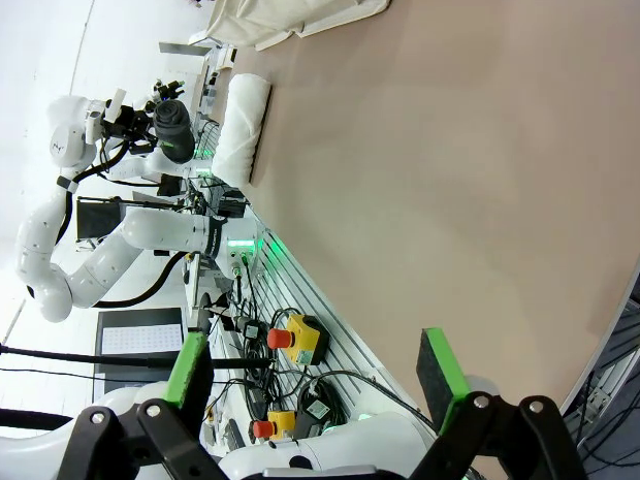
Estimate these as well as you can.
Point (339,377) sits 62.3 centimetres from the camera.
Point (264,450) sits 38.4 centimetres from the camera.
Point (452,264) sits 25.1 centimetres from the camera.
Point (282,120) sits 60.6 centimetres from the camera.
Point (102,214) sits 230.9 centimetres from the camera.
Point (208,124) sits 260.3 centimetres from the camera.
